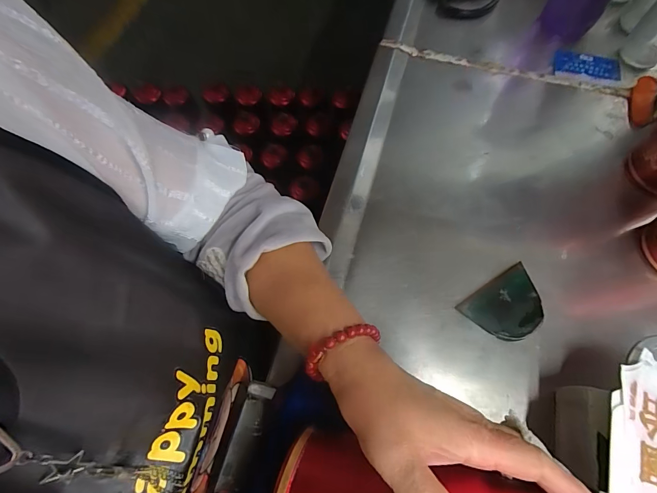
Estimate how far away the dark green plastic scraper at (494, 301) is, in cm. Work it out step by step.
Endpoints: (455, 308), (522, 263)
True size ≈ 8.0 cm
Apparent size = √((522 - 455)² + (308 - 263)²) = 81 px
Focal length ≈ 360 px
Distance from the camera = focal length · true size / apparent size = 360 · 8.0 / 81 = 35.6 cm
